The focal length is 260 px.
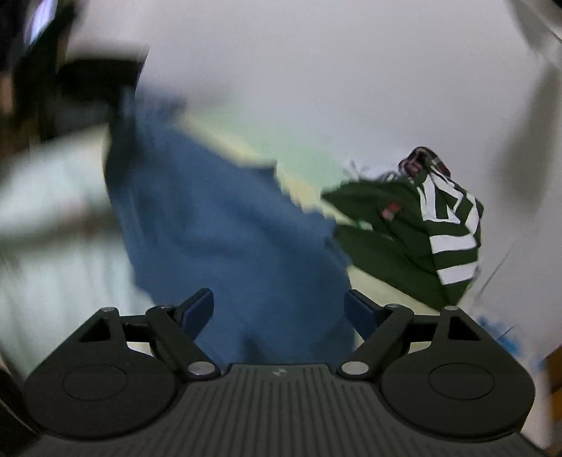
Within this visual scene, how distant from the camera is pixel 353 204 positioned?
1.524ft

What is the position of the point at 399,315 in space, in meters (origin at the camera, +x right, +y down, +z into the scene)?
(0.043, 0.030, 0.085)

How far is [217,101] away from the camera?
748 mm

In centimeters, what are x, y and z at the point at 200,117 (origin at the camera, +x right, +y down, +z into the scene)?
(-19.6, -27.9, 58.6)

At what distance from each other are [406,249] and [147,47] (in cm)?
106.3

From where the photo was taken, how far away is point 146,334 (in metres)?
0.077

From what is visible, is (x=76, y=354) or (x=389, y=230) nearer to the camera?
(x=76, y=354)

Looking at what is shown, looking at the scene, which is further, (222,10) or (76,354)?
(222,10)

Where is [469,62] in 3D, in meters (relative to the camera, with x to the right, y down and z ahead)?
(0.470, -0.421, 0.425)

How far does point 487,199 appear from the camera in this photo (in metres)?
0.567

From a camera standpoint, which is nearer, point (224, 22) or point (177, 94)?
point (224, 22)

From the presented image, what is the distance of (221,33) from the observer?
626 millimetres

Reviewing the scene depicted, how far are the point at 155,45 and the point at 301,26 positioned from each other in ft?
1.817

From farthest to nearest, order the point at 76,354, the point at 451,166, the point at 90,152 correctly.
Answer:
the point at 451,166 → the point at 90,152 → the point at 76,354

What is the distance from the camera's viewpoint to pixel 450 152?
56.6 cm

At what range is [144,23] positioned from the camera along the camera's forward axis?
0.667 m

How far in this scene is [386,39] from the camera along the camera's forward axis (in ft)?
1.613

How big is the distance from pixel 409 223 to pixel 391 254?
0.245 ft

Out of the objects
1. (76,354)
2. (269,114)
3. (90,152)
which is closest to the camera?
(76,354)

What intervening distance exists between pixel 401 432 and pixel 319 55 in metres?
0.744

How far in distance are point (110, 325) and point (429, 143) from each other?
725mm

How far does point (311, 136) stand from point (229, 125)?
9.30 inches

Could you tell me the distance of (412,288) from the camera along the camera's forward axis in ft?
1.131
